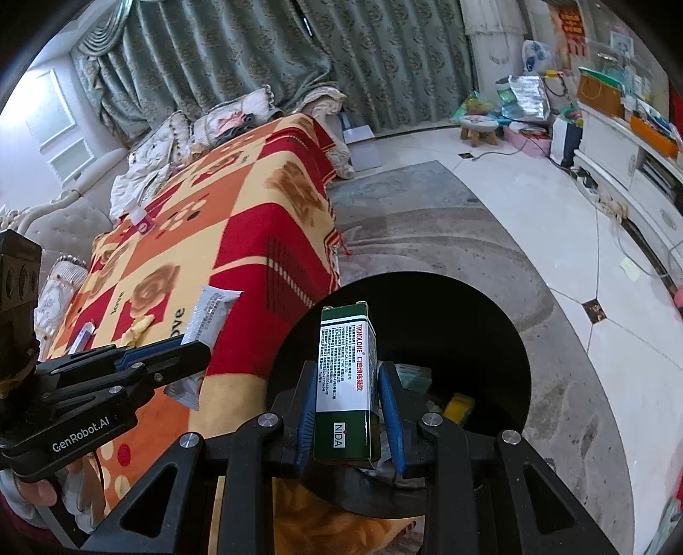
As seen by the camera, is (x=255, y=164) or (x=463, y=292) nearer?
(x=463, y=292)

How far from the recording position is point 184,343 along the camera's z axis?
0.14 metres

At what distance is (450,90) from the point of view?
57.47 inches

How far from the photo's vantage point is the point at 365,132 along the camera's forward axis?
1.30 metres

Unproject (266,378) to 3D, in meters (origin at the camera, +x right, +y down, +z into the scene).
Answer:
(-0.066, 0.064, 0.212)

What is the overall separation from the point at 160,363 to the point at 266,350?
119 millimetres

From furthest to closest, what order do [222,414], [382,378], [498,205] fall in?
[498,205] > [222,414] > [382,378]

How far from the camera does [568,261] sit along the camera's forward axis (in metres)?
0.68

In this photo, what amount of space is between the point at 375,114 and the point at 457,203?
1231mm

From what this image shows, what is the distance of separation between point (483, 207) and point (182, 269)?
1.07m

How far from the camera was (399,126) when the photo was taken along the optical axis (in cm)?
171.9

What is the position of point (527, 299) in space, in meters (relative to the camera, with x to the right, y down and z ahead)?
(0.554, -0.014, 0.654)

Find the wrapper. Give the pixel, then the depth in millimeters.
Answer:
(209, 314), 149 millimeters

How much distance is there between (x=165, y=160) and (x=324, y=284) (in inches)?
71.98

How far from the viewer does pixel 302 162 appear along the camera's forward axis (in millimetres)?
552

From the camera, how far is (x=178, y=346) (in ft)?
0.42

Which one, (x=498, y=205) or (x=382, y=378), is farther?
(x=498, y=205)

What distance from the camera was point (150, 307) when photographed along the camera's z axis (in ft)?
1.01
